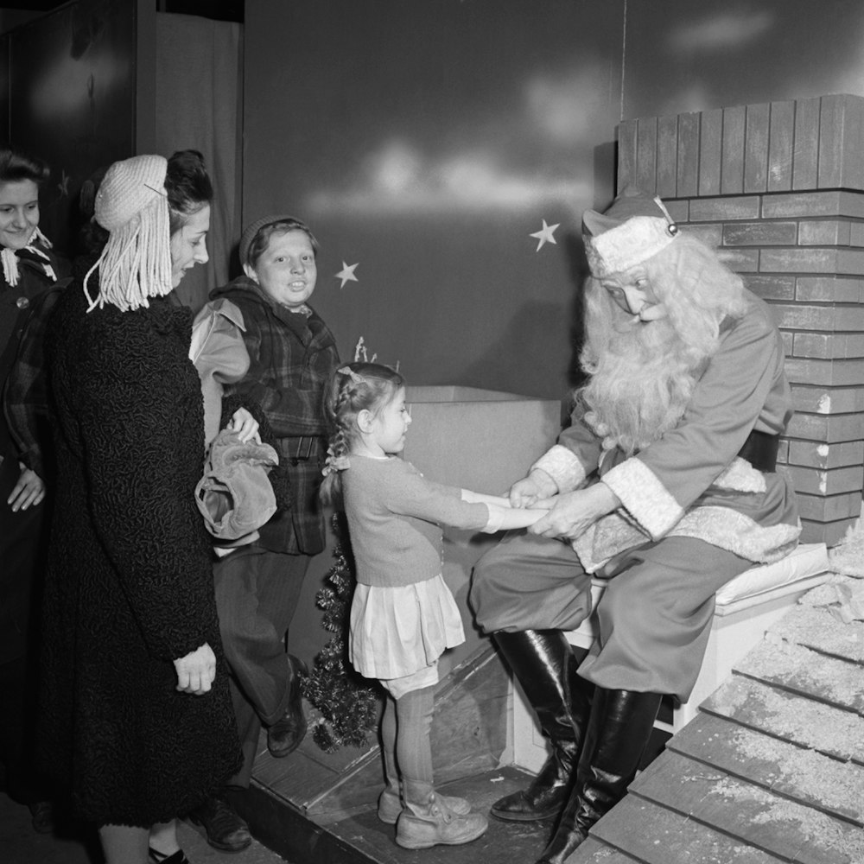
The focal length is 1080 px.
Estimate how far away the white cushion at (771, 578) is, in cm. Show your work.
Edge pixels: (716, 593), (828, 556)
True span ≈ 34.3 cm
Span in pixels = √((828 − 716)² + (593 − 556)²) = 118 px
Depth = focal length × true span / span in pixels = 1080 × 34.3 / 118 = 313.9 cm
